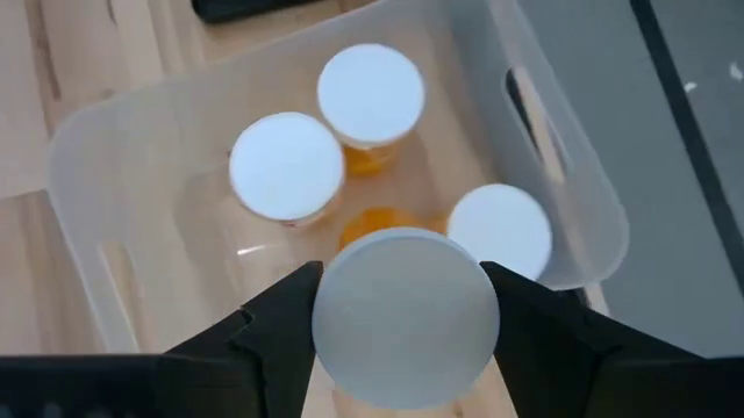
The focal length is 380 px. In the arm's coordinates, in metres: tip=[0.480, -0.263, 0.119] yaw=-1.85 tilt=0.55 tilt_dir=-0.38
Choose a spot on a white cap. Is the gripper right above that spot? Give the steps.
White cap: at (403, 301)
Spot straight below the gripper: (408, 275)
Gap right in the image ≈ -0.004 m
Gap up in the image ≈ -0.006 m
Image right, in the arm's axes = (cos(yaw), sin(yaw)) = (cos(-1.85), sin(-1.85)) = (-0.276, -0.961)
Image up, in the arm's axes = (-sin(yaw), cos(yaw)) = (0.961, -0.276)
Move = gap right × image right + gap up × image up = -0.004 × (-0.276, -0.961) + (-0.006) × (0.961, -0.276) = (-0.005, 0.005) m
New position = tip + move = (0.480, -0.263) + (-0.005, 0.005) = (0.475, -0.258) m
Length of the move = √((-0.005)² + 0.005²) = 0.007 m
Lined up (within 0.02 m)? 0.007 < 0.02, so yes
